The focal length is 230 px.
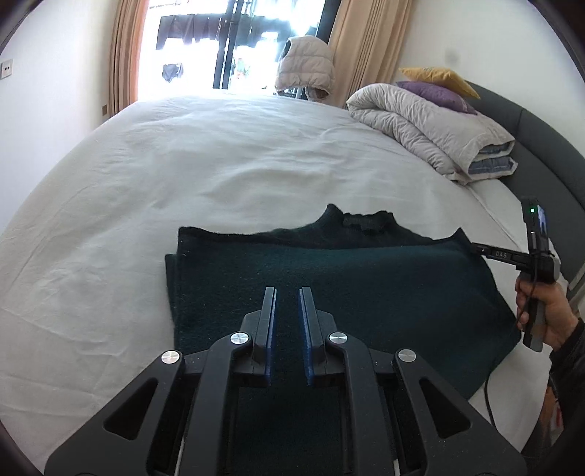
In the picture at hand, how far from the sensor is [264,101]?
101.1cm

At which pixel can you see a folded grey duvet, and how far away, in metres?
[431,125], 0.806 metres

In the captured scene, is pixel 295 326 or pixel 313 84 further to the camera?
pixel 313 84

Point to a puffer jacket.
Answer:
(307, 66)

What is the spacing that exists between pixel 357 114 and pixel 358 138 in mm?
616

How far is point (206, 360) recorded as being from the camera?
6.4cm

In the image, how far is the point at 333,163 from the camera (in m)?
0.53

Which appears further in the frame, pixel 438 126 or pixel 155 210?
pixel 438 126

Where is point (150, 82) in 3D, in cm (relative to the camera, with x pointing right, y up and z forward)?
(-198.2, 224.8, 231.5)

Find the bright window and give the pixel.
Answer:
(219,48)

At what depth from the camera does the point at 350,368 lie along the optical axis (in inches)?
2.40

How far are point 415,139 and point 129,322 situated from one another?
123.6cm

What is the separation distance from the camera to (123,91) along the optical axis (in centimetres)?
140.2

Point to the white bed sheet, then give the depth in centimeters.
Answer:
(183, 176), 35.0 centimeters

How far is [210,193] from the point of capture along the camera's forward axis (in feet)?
1.08

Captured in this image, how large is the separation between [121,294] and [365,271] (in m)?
0.26

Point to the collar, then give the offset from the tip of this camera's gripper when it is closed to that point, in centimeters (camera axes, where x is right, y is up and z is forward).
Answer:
(362, 220), offset (12.3, 6.2, 22.3)

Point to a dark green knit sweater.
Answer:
(329, 286)

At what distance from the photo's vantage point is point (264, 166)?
0.43 meters

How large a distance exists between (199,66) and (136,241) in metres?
3.70

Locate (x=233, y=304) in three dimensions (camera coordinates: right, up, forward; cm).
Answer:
(-4.4, -5.7, 18.4)

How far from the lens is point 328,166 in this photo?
0.51 metres

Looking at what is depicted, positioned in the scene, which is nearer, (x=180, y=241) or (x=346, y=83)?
(x=180, y=241)
